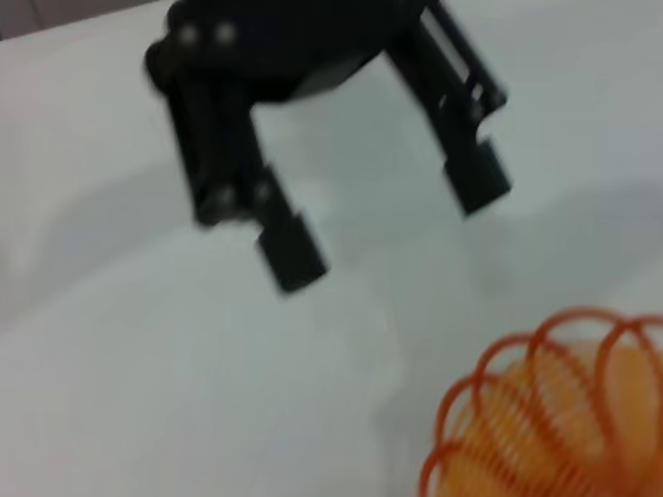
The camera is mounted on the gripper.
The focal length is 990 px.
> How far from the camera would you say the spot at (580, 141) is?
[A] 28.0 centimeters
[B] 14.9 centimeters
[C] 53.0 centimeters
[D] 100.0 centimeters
C
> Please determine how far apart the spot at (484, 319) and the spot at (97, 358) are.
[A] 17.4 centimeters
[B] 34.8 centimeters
A
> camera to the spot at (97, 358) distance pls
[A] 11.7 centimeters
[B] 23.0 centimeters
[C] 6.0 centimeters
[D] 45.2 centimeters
D
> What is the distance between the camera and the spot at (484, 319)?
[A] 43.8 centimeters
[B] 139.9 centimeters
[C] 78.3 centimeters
A
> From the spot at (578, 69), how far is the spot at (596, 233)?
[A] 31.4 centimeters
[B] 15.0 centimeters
B
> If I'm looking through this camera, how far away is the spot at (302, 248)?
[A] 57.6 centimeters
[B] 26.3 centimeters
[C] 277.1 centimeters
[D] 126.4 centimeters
B
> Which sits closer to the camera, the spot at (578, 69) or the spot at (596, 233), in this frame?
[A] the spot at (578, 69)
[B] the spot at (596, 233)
B
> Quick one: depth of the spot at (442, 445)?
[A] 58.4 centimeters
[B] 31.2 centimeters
B
